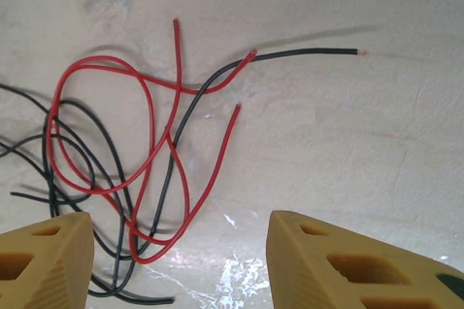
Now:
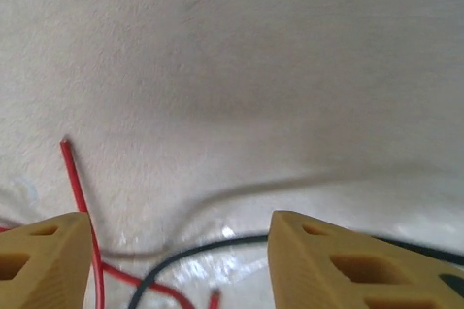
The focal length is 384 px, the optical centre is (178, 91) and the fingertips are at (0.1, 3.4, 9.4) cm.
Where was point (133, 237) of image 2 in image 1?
[200, 75]
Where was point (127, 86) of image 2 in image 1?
out of view
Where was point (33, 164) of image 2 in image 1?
[151, 33]
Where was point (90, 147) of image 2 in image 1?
[189, 24]
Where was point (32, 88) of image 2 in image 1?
out of view
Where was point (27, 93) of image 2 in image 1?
out of view
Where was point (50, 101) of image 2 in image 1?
out of view
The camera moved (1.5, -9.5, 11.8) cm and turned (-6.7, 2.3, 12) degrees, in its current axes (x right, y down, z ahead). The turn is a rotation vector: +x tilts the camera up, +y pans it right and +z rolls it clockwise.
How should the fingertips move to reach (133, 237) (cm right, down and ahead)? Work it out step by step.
In image 1: (200, 75)
Lens distortion: small
Corrected for the turn = (200, 75) rotated by (6.7, -2.3, -12) degrees = (176, 27)
Shift in y = 27 - 237 = -210 px
Pixels from centre = 27 - 91 = -64 px
Depth = (focal length * move down - pixels from centre * move ahead) / shift = (384 * (-9.5) - (-64) * 11.8) / (-210) = (-3648 - (-755.2)) / (-210) = -2892.8 / (-210) = 13.8 cm
Right of the camera = (x - centre x) * depth / focal length = (133 - 178) * 13.8 / 384 = -1.6 cm
Down from the camera = (y - centre y) * depth / focal length = (237 - 91) * 13.8 / 384 = 5.2 cm
Offset = (right, down, depth) - fingertips = (-1.6, 5.2, 13.8) - (0.1, 3.4, 9.4) = (-1.7, 1.8, 4.4) cm
Is that point where the fingertips would close? no
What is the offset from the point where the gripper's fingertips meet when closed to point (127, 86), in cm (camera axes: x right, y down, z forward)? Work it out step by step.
In image 1: out of view, so can't triangulate
Depth ~ 12.6 cm
Right of the camera = (x - centre x) * depth / focal length = (127 - 178) * 12.6 / 384 = -1.7 cm
Down from the camera = (y - centre y) * depth / focal length = (86 - 91) * 12.6 / 384 = -0.2 cm
Offset = (right, down, depth) - fingertips = (-1.7, -0.2, 12.6) - (0.1, 3.4, 9.4) = (-1.8, -3.6, 3.2) cm
Is that point where the fingertips would close? no
